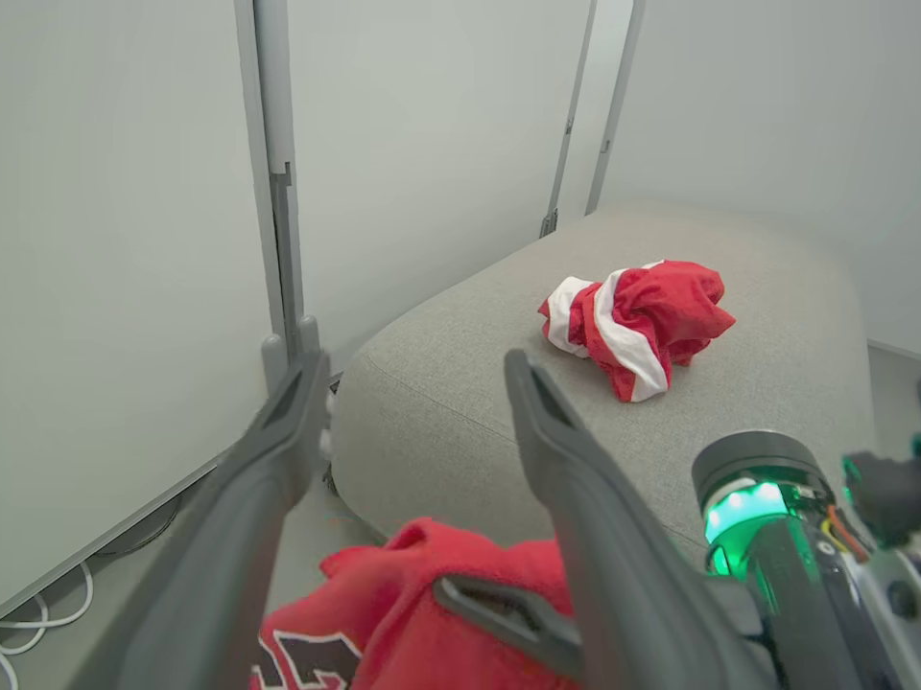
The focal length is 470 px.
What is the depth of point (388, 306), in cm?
100.4
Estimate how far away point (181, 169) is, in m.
0.543
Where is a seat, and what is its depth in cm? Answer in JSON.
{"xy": [441, 411], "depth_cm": 48.5}
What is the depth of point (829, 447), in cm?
42.7
